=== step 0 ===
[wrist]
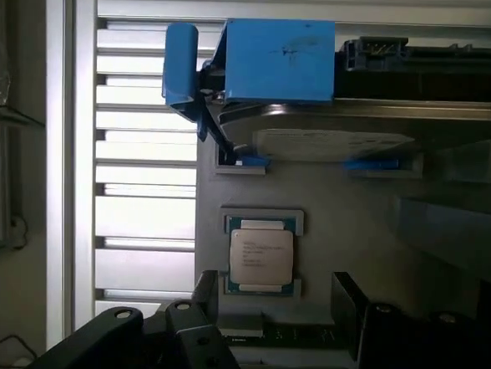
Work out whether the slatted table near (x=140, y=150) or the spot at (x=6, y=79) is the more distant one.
the spot at (x=6, y=79)
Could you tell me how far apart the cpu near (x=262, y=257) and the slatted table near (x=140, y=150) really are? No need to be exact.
approx. 117 millimetres
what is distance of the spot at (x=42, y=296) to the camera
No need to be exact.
approx. 1104 millimetres
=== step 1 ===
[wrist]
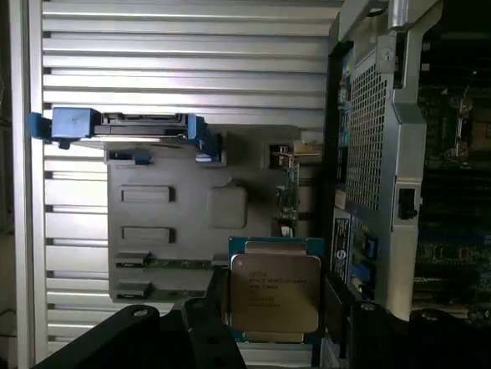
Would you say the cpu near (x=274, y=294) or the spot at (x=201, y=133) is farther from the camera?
the spot at (x=201, y=133)
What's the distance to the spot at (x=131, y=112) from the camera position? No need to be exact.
approx. 376 millimetres
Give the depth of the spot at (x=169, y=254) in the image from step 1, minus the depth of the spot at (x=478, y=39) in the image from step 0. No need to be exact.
148 millimetres
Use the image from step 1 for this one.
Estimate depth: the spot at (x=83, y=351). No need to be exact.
approx. 77 millimetres
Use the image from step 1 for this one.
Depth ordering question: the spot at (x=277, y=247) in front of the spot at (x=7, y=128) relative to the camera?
yes
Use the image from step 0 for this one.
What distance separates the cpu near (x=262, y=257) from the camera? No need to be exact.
approx. 221 millimetres
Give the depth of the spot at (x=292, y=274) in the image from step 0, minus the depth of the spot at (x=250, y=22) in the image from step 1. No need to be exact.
-141 millimetres
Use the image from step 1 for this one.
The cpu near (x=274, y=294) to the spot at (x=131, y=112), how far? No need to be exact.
approx. 304 millimetres
